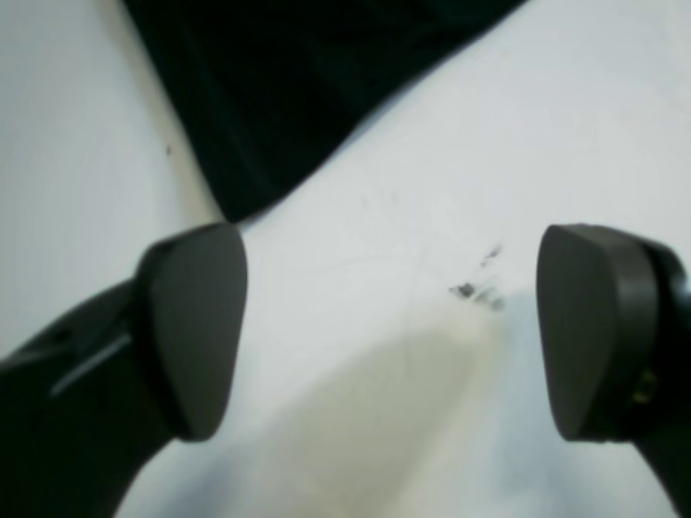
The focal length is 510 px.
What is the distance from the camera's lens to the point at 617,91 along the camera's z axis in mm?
124

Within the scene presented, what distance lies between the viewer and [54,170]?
0.228 metres

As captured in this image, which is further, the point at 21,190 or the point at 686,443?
the point at 21,190

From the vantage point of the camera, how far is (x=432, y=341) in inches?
5.47

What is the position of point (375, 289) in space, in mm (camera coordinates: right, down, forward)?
(9, 9, 149)

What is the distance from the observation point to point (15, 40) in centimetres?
25.2

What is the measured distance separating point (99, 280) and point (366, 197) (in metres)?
0.117

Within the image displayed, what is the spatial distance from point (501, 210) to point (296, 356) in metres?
0.077

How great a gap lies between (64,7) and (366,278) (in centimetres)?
19.0

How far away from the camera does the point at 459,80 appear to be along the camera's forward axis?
145 mm

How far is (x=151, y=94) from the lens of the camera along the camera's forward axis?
20.4 centimetres

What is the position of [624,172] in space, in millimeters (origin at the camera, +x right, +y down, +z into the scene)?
(70, -22, 121)

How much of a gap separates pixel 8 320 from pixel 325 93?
0.173 m

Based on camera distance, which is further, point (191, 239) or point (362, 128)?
point (362, 128)

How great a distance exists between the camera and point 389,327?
0.478 ft

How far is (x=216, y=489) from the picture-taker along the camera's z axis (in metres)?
0.169

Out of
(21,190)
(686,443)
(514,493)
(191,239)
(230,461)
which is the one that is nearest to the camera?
(686,443)

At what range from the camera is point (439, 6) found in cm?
14.8

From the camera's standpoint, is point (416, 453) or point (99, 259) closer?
point (416, 453)

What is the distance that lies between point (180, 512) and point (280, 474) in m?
0.045

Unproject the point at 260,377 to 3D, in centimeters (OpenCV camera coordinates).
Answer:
(-2.7, 3.8, 16.5)

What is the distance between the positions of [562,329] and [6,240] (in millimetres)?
243

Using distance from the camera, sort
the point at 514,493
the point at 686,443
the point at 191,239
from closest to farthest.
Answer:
the point at 686,443
the point at 191,239
the point at 514,493
